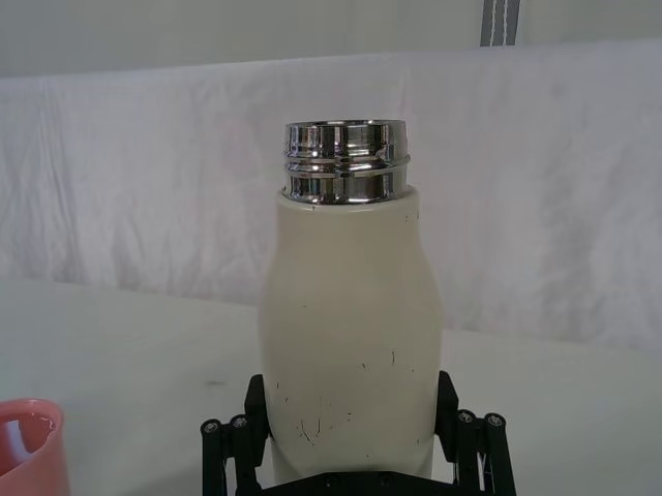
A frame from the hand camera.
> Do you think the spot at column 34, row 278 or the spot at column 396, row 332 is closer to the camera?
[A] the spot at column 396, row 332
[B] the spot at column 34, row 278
A
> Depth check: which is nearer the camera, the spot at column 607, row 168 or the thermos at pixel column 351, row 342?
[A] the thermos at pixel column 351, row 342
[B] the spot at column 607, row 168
A
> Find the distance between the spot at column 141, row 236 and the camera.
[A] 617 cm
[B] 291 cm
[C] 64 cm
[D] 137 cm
C
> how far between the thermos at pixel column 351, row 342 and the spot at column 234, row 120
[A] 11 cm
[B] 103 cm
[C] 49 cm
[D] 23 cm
C
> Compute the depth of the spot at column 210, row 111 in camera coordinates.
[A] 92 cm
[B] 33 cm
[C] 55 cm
C
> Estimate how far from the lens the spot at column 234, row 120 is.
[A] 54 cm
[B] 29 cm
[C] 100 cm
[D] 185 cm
A
